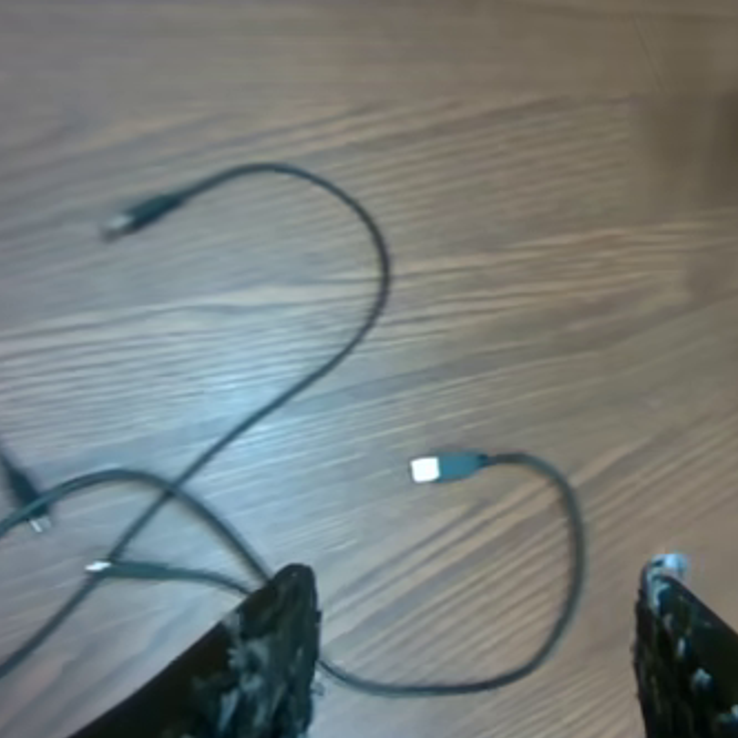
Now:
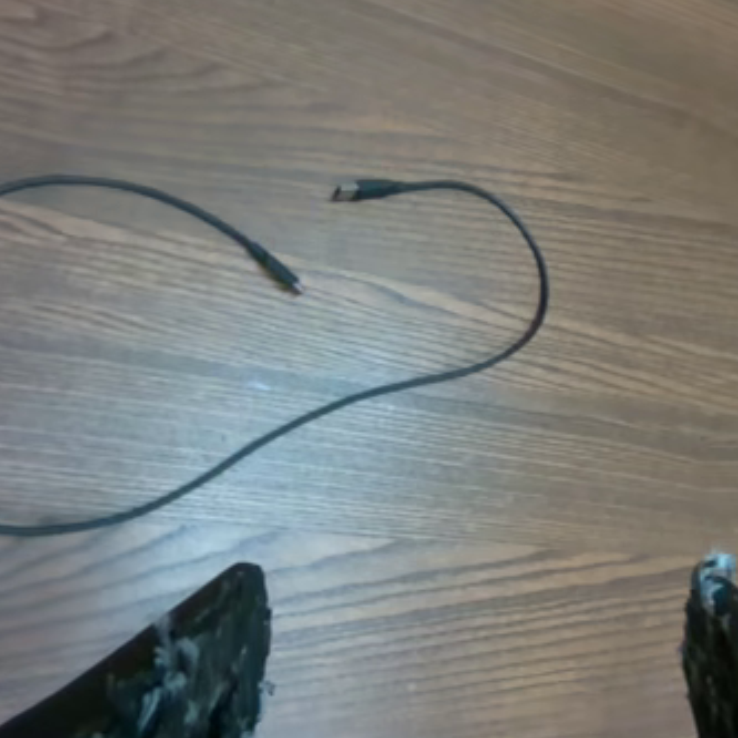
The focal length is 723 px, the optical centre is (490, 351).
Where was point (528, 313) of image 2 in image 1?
[374, 272]
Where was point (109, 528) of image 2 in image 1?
[3, 684]
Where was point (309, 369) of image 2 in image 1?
[160, 424]
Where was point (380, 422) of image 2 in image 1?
[259, 447]
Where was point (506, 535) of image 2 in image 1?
[433, 504]
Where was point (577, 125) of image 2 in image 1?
[355, 48]
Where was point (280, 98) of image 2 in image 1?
[2, 140]
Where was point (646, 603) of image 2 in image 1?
[594, 509]
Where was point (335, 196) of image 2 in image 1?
[108, 235]
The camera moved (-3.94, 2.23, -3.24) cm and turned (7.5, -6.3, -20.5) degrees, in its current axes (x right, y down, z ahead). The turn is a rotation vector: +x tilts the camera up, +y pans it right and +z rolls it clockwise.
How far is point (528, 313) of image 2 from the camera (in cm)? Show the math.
Match in image 1: (374, 272)
Lens distortion: small
Corrected for the turn = (374, 272) rotated by (-7.5, 6.3, 20.5) degrees = (471, 344)
Parallax in x = 471 - 528 = -57 px
Pixels from centre = 471 - 490 = -19 px
Depth = (focal length × move right - pixels from centre × move ahead) / parallax = (723 × (-3.94) - (-19) × (-3.24)) / (-57) = (-2848.62 - 61.56) / (-57) = -2910.18 / (-57) = 51.1 cm
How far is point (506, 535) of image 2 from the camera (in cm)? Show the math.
Match in image 1: (433, 504)
Lens distortion: small
Corrected for the turn = (433, 504) rotated by (-7.5, 6.3, 20.5) degrees = (442, 586)
Parallax in x = 442 - 506 = -64 px
Pixels from centre = 442 - 490 = -48 px
Depth = (focal length × move right - pixels from centre × move ahead) / parallax = (723 × (-3.94) - (-48) × (-3.24)) / (-64) = (-2848.62 - 155.52) / (-64) = -3004.14 / (-64) = 46.9 cm
